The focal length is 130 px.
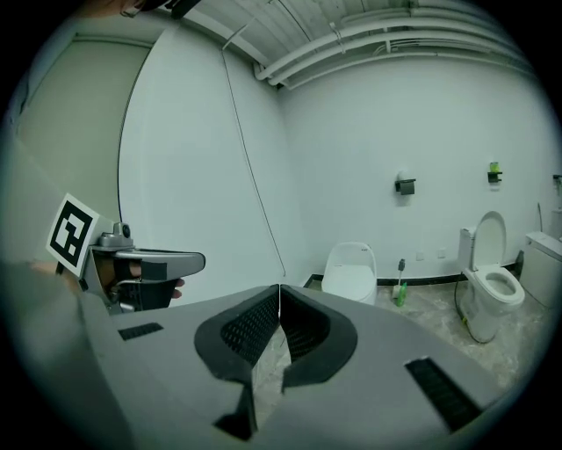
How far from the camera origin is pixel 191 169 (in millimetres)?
608

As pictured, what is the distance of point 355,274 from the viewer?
917mm

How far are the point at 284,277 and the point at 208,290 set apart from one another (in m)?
0.72

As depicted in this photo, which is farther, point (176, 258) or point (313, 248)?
point (313, 248)

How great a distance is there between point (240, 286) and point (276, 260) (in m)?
0.41

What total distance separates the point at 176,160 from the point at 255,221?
63.1 centimetres

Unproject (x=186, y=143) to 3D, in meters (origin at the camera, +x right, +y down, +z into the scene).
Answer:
(-0.518, -0.426, 0.575)

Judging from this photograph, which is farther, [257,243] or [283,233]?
[283,233]

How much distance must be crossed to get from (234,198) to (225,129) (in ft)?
1.66

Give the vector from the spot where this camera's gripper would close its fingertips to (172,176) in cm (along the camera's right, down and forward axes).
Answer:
(-52.6, -27.5, 42.0)

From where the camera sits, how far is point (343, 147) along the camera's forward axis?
1.20 meters

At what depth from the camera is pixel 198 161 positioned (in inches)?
24.99

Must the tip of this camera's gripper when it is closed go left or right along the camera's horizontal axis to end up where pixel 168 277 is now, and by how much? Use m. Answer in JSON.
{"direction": "left", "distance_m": 0.116}

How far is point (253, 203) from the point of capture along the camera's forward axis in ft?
3.17

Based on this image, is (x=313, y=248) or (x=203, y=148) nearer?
(x=203, y=148)

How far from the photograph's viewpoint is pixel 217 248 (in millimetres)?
705

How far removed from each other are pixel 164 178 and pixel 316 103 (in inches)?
65.86

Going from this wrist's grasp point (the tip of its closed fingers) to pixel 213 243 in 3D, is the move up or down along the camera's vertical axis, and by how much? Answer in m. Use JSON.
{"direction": "down", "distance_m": 0.072}

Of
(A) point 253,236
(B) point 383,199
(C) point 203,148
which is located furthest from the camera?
(B) point 383,199

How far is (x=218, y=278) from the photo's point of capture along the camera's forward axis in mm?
684

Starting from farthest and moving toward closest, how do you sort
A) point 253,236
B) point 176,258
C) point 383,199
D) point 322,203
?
1. point 322,203
2. point 383,199
3. point 253,236
4. point 176,258

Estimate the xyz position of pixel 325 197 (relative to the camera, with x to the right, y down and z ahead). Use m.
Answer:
(0.493, -0.271, 1.435)

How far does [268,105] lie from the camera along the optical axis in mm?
1238

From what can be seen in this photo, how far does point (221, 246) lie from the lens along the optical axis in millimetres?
730

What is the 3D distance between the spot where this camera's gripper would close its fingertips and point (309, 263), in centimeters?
168.3

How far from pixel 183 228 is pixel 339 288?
103.0 cm

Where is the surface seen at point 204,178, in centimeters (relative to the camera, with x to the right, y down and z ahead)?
(-43.3, -23.9, 66.7)
